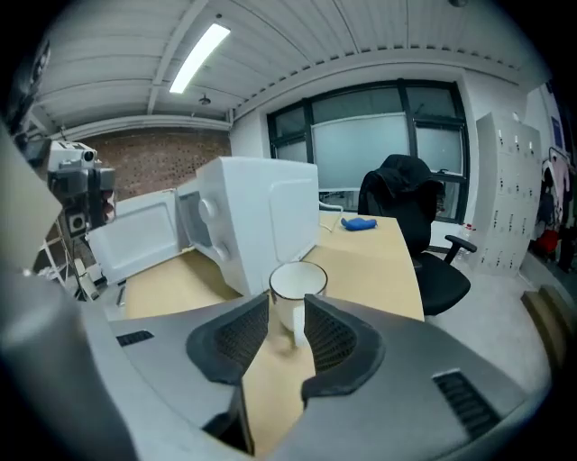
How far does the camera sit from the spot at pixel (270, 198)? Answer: 0.237 m
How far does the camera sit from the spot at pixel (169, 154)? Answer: 2.055 m
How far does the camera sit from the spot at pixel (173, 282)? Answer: 0.307 m
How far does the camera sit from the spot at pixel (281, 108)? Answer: 2.292 m
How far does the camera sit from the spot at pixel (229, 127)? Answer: 2.619 m
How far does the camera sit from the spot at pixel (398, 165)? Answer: 0.654 m
